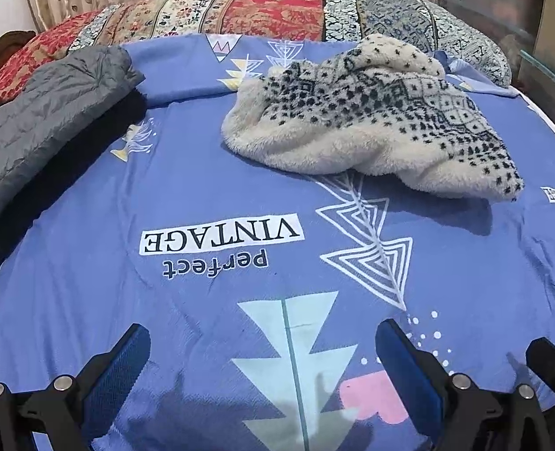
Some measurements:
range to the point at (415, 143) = 24.0 centimeters.
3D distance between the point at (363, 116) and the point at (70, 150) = 44.2 centimeters.
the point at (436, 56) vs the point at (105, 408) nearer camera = The point at (105, 408).
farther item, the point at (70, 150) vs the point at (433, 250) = The point at (70, 150).
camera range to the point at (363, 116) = 27.9 centimeters.
